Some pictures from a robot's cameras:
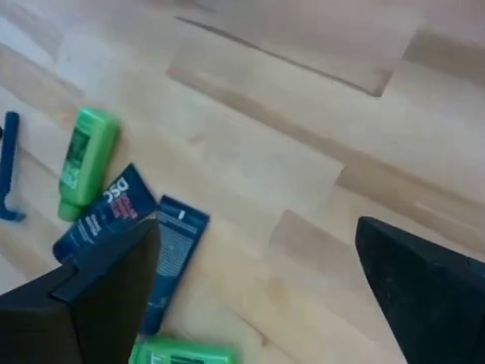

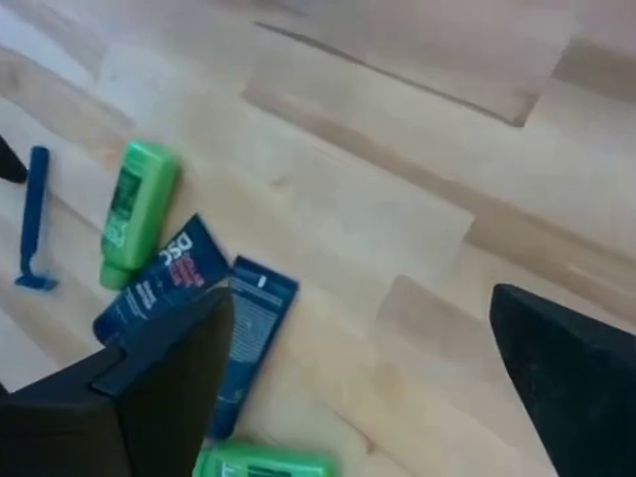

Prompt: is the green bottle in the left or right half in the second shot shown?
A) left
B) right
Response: A)

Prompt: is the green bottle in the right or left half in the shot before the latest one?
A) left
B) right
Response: A)

